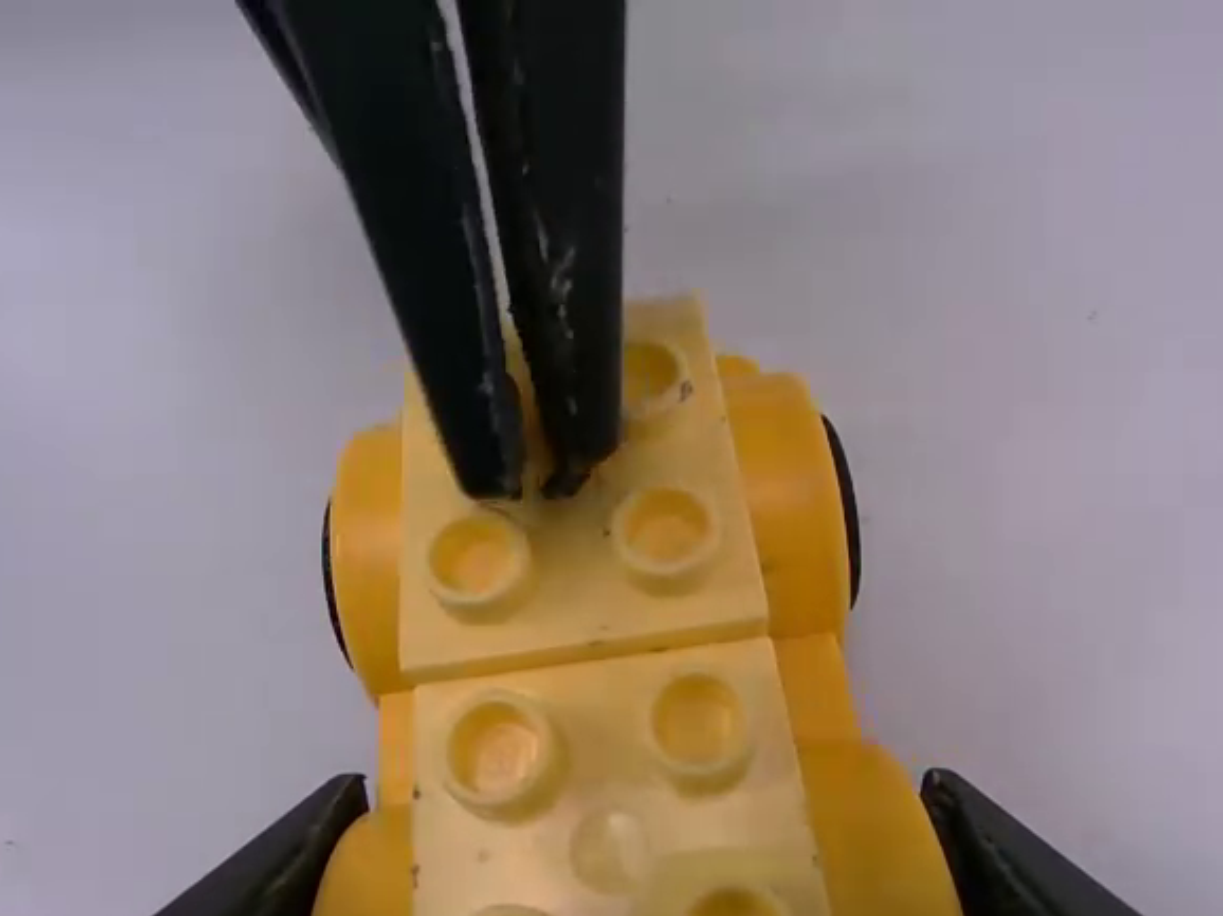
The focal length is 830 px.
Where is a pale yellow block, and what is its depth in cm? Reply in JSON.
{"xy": [621, 857], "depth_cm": 6.6}
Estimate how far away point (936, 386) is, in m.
0.13
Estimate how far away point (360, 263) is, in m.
0.15
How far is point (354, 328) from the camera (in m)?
0.14
